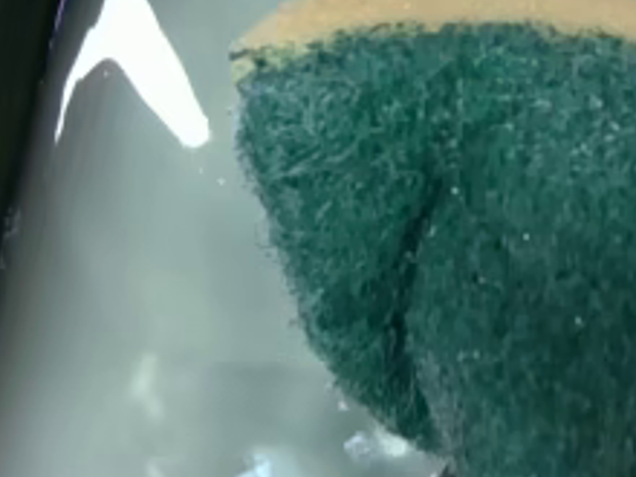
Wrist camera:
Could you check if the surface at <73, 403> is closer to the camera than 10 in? Yes.
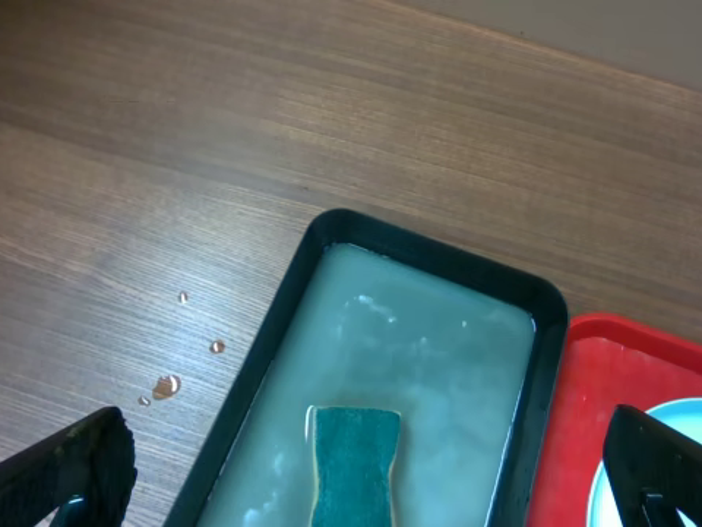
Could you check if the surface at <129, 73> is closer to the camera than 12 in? No.
